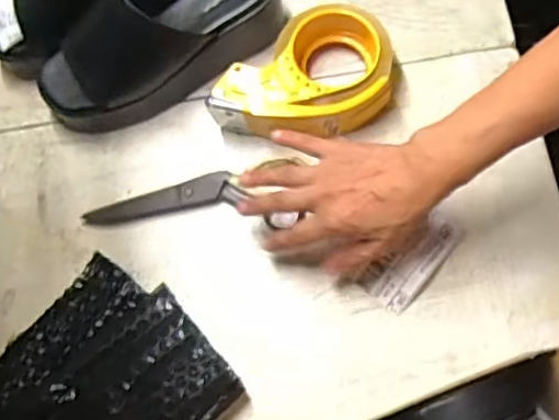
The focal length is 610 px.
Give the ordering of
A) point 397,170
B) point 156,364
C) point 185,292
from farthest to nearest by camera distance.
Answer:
point 185,292 > point 156,364 > point 397,170

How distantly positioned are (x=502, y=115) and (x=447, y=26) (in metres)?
0.226

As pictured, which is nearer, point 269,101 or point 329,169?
point 329,169

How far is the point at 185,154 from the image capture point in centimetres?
58.8

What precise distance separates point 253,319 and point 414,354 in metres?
0.143

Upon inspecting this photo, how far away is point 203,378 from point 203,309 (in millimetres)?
72

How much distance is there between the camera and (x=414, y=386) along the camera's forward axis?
51.1 cm

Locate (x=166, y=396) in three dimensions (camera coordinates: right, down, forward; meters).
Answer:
(-0.087, 0.145, 0.503)

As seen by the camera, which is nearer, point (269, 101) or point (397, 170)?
point (397, 170)

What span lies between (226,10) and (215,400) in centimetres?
33.1

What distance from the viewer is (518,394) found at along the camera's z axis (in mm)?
393

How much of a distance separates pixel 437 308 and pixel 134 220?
0.928 ft

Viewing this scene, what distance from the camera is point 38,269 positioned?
1.917ft

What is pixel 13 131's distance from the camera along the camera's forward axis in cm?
62.1

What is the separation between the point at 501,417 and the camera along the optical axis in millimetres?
394

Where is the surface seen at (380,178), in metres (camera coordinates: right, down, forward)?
(0.076, -0.024, 0.453)

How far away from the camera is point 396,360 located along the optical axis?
519 millimetres

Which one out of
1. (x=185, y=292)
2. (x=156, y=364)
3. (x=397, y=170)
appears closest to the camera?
(x=397, y=170)

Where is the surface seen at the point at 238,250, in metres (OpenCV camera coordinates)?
(-0.036, 0.036, 0.562)

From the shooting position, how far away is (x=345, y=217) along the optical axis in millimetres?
457

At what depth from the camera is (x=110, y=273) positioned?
575mm

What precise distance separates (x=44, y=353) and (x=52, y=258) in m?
0.084

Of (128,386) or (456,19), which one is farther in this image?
(456,19)
